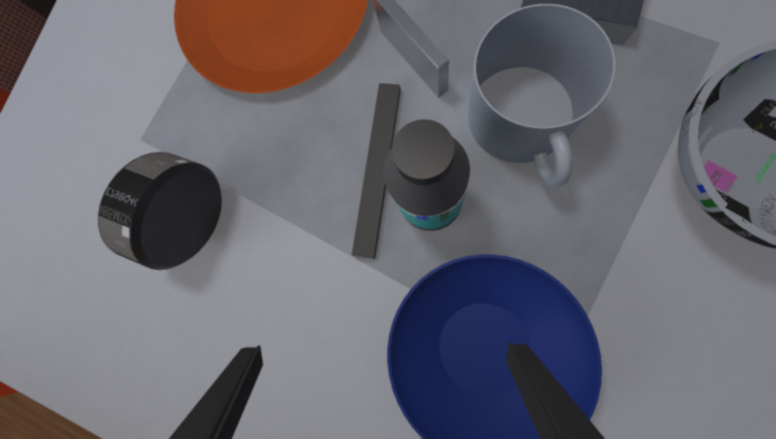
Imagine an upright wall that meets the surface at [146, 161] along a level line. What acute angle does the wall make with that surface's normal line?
around 45 deg

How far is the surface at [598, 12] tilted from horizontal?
around 0 deg

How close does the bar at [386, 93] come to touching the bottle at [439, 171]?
around 1.2 cm

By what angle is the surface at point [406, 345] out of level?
around 47 deg

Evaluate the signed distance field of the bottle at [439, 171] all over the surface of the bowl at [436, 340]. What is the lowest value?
around 2.7 cm

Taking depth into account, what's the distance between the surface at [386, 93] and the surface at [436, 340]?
around 20.0 cm

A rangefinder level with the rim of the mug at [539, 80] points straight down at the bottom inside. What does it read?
around 6.9 cm

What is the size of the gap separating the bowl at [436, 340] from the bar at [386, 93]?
around 4.7 cm

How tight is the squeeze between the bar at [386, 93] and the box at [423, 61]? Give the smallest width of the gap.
around 1.9 cm

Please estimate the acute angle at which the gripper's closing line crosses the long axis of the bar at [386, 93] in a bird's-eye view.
around 81 deg

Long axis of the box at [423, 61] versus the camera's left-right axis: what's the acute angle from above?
around 53 deg

